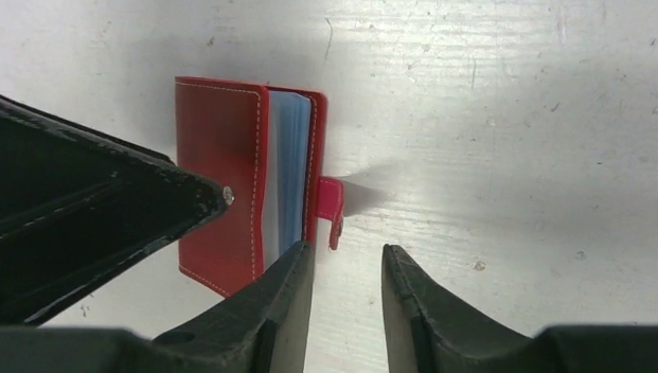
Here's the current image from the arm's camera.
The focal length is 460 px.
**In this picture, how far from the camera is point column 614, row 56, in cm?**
17.3cm

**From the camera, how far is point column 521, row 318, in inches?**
8.2in

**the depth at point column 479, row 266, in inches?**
8.3in

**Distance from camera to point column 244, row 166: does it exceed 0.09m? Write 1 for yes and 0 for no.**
1

